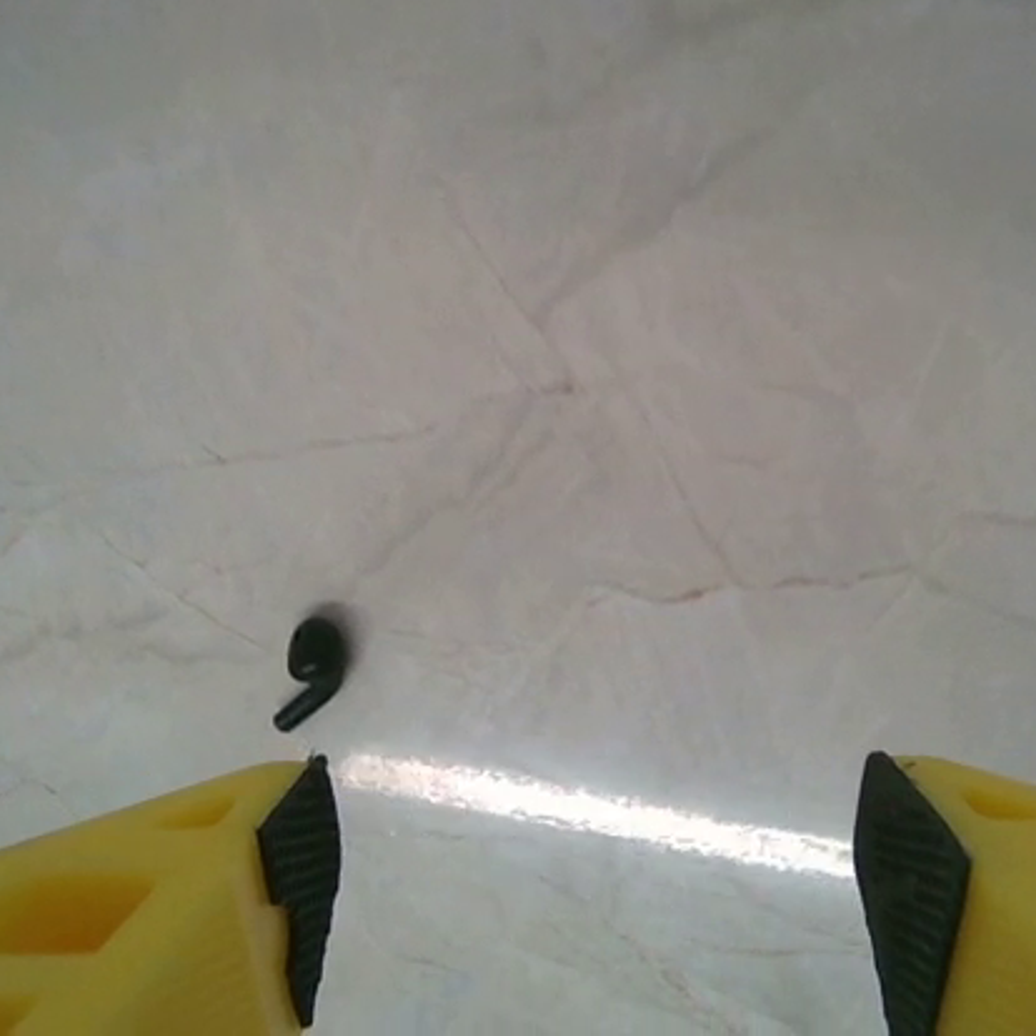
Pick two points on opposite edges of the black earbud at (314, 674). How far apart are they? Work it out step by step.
Real size ≈ 2.7 cm
Edge pixels: (307, 716), (327, 608)
Apparent size = √((327 - 307)² + (716 - 608)²) = 110 px
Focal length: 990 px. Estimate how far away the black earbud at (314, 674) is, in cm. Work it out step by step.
Distance from the camera = focal length · real size / apparent size = 990 · 2.7 / 110 = 24.3 cm
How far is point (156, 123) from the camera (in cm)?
25.2
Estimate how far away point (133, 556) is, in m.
0.26
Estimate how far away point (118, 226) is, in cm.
25.8
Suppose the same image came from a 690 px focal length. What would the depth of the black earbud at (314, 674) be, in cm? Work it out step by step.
Distance from the camera = focal length · real size / apparent size = 690 · 2.7 / 110 = 16.9 cm
